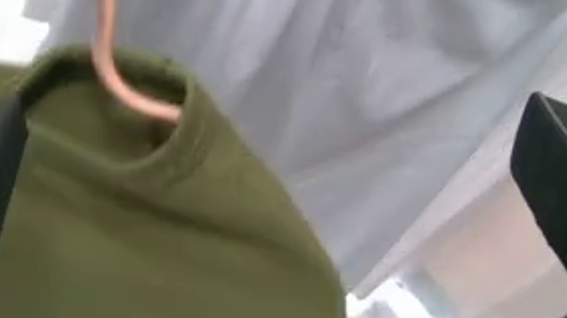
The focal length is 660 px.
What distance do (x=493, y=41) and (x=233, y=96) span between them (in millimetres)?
195

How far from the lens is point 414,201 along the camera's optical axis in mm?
652

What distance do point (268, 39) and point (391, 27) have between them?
0.311 ft

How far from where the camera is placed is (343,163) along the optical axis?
62.0 cm

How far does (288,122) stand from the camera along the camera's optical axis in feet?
1.667

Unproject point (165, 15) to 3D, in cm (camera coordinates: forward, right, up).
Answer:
(37.5, -6.9, 8.4)

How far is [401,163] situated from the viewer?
625mm

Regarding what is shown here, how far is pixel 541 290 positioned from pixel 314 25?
109.4 cm

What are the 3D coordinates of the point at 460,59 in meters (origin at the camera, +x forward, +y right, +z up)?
(0.492, 0.129, 0.073)

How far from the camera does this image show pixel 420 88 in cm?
50.7

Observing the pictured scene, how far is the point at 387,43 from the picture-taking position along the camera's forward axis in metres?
0.460

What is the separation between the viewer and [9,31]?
1.513 meters

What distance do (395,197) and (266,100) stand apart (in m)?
0.243

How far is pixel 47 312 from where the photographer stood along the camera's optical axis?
0.253 meters

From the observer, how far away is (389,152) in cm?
61.5

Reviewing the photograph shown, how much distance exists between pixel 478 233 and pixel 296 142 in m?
0.887

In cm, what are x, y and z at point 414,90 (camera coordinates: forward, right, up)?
(50.8, 9.8, 5.3)

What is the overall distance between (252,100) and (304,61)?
4.5 cm
